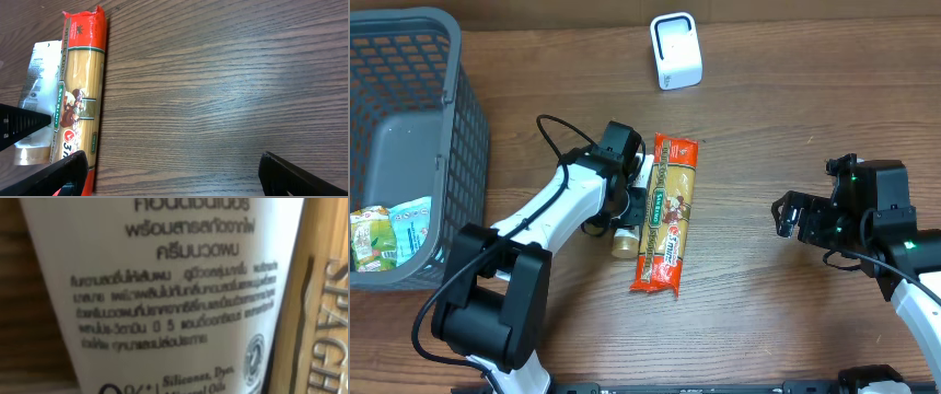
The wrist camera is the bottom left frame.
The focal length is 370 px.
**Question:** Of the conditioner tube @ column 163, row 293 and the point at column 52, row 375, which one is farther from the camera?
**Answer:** The point at column 52, row 375

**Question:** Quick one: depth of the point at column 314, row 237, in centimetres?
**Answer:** 8.7 centimetres

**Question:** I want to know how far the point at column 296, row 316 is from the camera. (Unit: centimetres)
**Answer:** 9.1 centimetres

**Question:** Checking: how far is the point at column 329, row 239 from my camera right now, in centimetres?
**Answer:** 8.4 centimetres

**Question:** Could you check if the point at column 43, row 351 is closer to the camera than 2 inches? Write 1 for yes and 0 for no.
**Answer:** 0

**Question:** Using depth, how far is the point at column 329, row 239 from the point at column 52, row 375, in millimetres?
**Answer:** 81 millimetres

